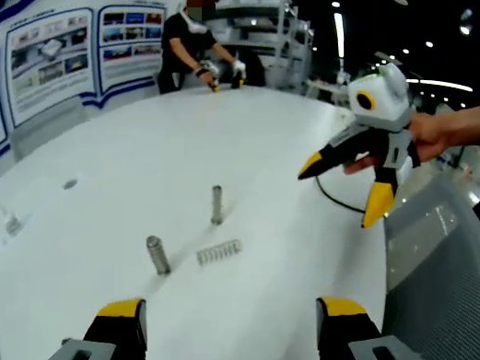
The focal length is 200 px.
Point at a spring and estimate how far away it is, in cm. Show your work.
Position in the image: (216, 253)
Edges: (197, 258), (240, 245)
Apparent size = √((240 − 197)² + (258 − 245)²) = 45 px
Physical size ≈ 5.6 cm
Depth = focal length × physical size / apparent size = 200 × 5.6 / 45 = 24.9 cm
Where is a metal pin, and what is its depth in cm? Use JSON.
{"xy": [154, 242], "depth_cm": 17.4}
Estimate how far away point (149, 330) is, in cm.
15.8
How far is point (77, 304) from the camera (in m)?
0.16
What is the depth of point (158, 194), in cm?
31.3
